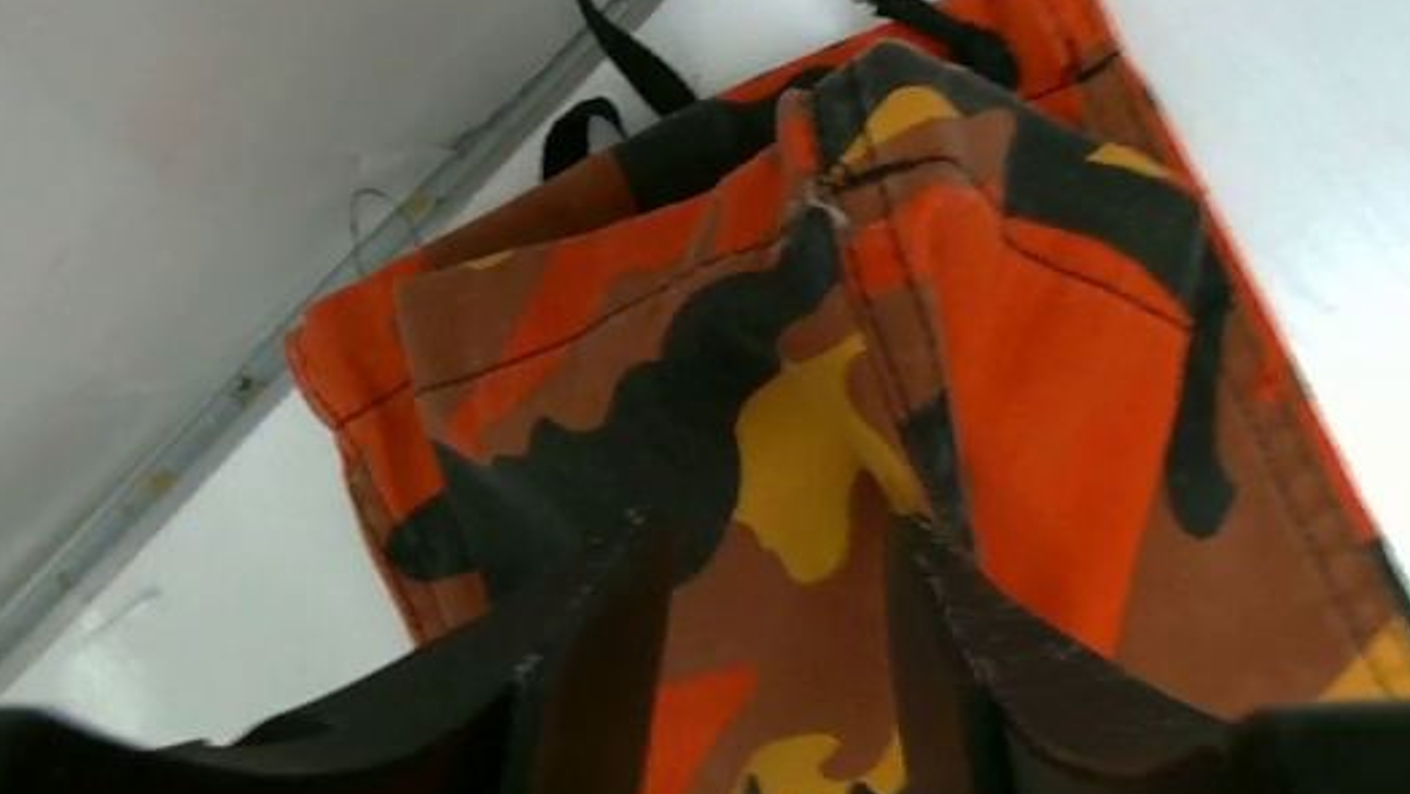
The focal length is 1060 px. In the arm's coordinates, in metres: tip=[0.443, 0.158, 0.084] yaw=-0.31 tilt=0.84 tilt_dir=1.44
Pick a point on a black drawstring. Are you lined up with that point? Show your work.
Black drawstring: pixel (983, 49)
Going straight down, the gripper lands at: (802, 506)
Gap right in the image ≈ 0.028 m
Gap up in the image ≈ 0.079 m
Image right, in the arm's axes = (cos(yaw), sin(yaw)) = (cos(-0.31), sin(-0.31)) = (0.952, -0.305)
Image up, in the arm's axes = (-sin(yaw), cos(yaw)) = (0.305, 0.952)
Move = gap right × image right + gap up × image up = 0.028 × (0.952, -0.305) + 0.079 × (0.305, 0.952) = (0.051, 0.067) m
Target = tip + move = (0.443, 0.158) + (0.051, 0.067) = (0.494, 0.225) m
Distance to move = √(0.051² + 0.067²) = 0.084 m
Lined up (within 0.02 m)? 0.084 ≥ 0.02, so no
